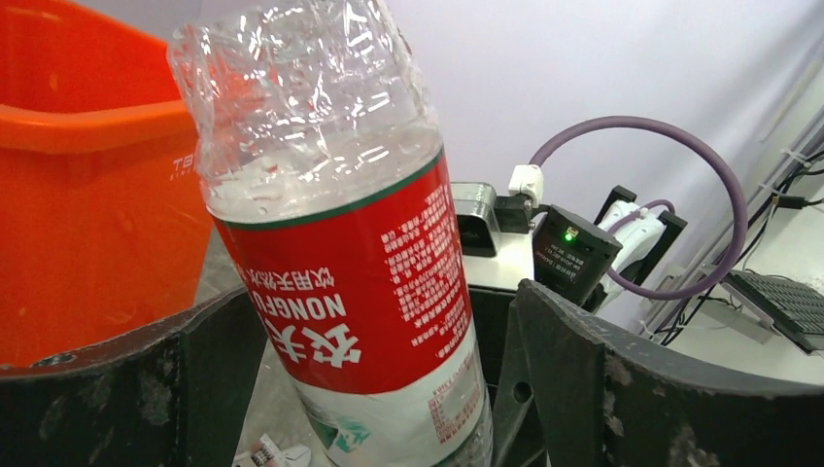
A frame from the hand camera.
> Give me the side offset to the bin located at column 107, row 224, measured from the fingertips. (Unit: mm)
232 mm to the left, roughly.
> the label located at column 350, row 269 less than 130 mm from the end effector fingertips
Yes
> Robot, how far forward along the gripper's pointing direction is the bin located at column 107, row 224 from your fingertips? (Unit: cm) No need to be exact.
13 cm from the fingertips.
